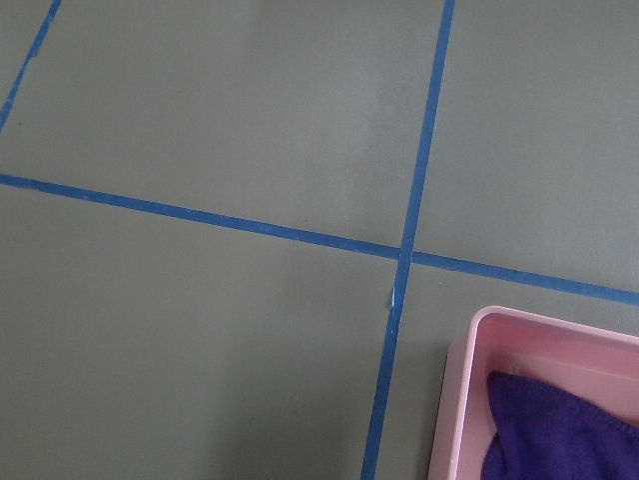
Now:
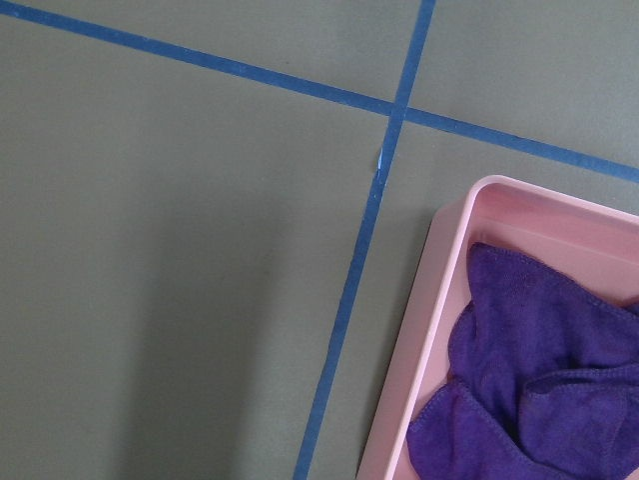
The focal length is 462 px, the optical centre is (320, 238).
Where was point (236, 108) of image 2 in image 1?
[263, 261]
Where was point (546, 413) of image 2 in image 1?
out of view
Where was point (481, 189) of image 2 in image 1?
[482, 319]
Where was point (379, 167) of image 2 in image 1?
[393, 305]
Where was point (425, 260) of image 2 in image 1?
[445, 391]
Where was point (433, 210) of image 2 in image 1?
[448, 342]
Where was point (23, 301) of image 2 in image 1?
[64, 451]
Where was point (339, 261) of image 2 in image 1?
[363, 397]
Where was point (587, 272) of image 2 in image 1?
[608, 396]
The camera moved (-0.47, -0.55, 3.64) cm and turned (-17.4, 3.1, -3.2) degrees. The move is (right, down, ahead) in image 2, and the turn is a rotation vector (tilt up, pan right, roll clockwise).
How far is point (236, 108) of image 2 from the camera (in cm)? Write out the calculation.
Same point in image 1: (263, 261)
Lens distortion: small
Corrected for the turn = (263, 261) rotated by (17.4, -3.1, 3.2) degrees = (238, 114)
Disparity in y = 114 - 108 = 6 px, too small to triangulate
Depth by eye ≈ 34.0 cm
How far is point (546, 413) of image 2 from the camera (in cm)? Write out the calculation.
Same point in image 1: out of view, so can't triangulate
Depth by eye ≈ 31.8 cm
